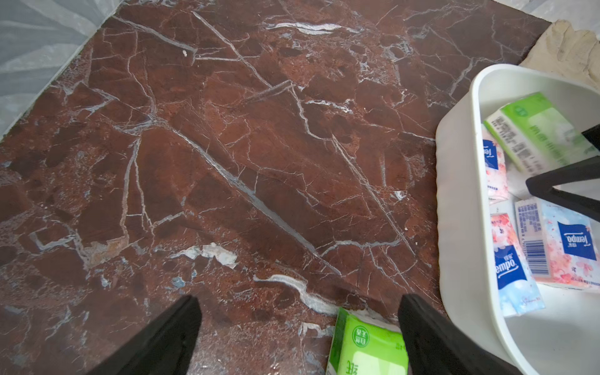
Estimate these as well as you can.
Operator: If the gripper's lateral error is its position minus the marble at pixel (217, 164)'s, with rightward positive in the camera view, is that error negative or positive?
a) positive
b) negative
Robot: a)
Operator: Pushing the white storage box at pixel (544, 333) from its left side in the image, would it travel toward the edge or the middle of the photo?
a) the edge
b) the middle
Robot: a)
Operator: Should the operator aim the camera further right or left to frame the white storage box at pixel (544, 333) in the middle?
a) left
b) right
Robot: b)
